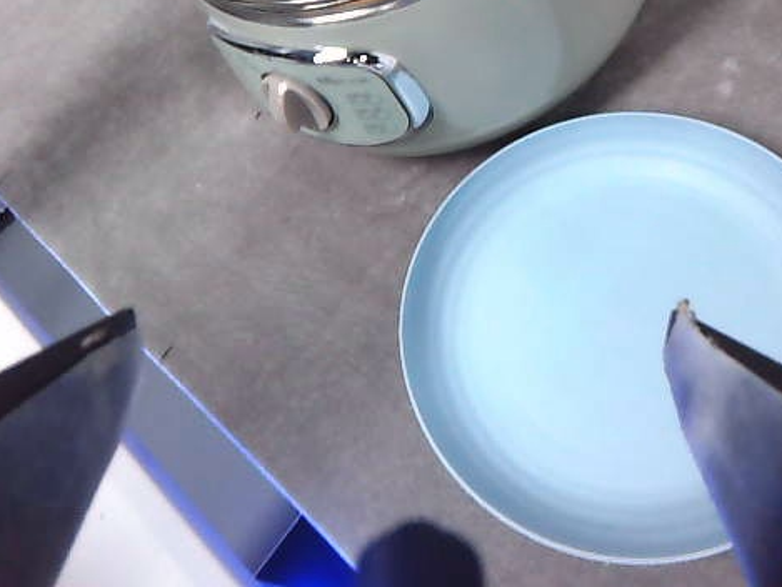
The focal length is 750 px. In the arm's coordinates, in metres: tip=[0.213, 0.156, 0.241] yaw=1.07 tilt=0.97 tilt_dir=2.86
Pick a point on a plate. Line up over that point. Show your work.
Plate: at (554, 262)
Going straight down, the gripper lands at: (561, 521)
Gap right in the image: about 0.009 m
Gap up in the image: about 0.118 m
Image right, in the arm's axes = (cos(yaw), sin(yaw)) = (cos(1.07), sin(1.07)) = (0.480, 0.877)
Image up, in the arm's axes = (-sin(yaw), cos(yaw)) = (-0.877, 0.480)
Move = gap right * image right + gap up * image up = 0.009 * (0.480, 0.877) + 0.118 * (-0.877, 0.480) = (-0.099, 0.065) m
Goal = tip + move = (0.213, 0.156) + (-0.099, 0.065) = (0.114, 0.221) m
Length of the move = sqrt((-0.099)^2 + 0.065^2) = 0.118 m
Lined up before the move (within 0.02 m)? 0.118 >= 0.02, so no
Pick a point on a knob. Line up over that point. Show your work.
Knob: at (299, 107)
Going straight down, the gripper lands at: (561, 521)
Gap right in the image: about -0.099 m
Gap up in the image: about 0.176 m
Image right, in the arm's axes = (cos(yaw), sin(yaw)) = (cos(1.07), sin(1.07)) = (0.480, 0.877)
Image up, in the arm's axes = (-sin(yaw), cos(yaw)) = (-0.877, 0.480)
Move = gap right * image right + gap up * image up = -0.099 * (0.480, 0.877) + 0.176 * (-0.877, 0.480) = (-0.202, -0.002) m
Goal = tip + move = (0.213, 0.156) + (-0.202, -0.002) = (0.011, 0.154) m
Length of the move = sqrt((-0.202)^2 + (-0.002)^2) = 0.202 m
Lined up before the move (within 0.02 m)? 0.202 >= 0.02, so no
